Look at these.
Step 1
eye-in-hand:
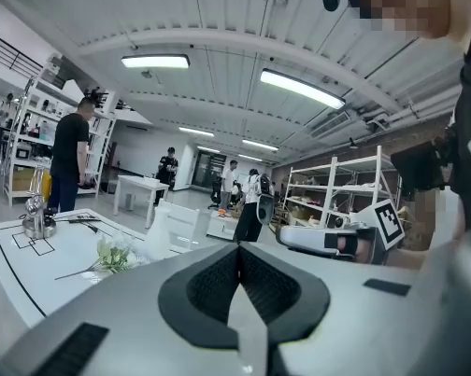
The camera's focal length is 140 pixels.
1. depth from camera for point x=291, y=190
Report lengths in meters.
4.41
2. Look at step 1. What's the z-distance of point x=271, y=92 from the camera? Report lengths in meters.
2.19
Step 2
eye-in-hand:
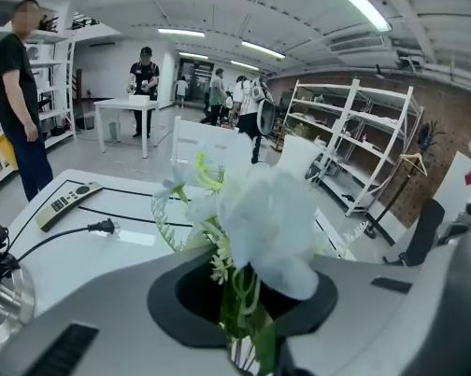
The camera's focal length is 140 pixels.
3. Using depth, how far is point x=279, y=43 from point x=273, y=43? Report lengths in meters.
0.19
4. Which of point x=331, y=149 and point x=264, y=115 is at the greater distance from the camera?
point x=331, y=149
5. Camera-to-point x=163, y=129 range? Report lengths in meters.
2.96
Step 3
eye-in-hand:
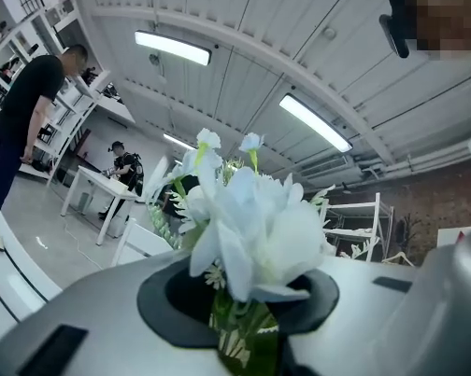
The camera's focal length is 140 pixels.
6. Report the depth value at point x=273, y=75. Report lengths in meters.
1.47
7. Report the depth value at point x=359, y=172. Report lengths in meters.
2.03
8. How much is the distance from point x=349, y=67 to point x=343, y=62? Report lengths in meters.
0.09
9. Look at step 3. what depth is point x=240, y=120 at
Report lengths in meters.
2.61
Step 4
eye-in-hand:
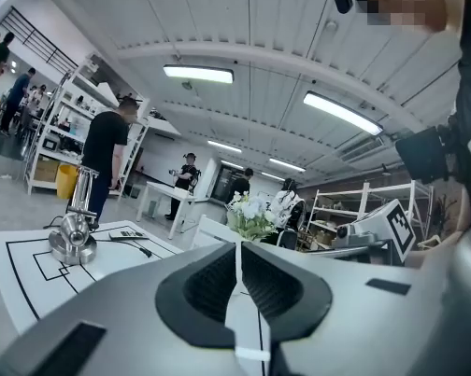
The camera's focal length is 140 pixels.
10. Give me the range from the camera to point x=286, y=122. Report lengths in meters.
2.73
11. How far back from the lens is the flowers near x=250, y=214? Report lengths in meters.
0.41
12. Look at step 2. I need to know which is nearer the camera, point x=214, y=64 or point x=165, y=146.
point x=165, y=146
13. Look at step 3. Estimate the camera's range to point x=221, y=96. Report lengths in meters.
2.17
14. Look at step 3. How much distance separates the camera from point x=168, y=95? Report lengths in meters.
2.59
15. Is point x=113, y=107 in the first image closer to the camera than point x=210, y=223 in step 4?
Nope
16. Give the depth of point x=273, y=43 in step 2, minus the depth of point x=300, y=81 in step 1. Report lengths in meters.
1.24
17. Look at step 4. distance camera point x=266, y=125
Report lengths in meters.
3.11
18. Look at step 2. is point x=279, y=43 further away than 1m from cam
Yep
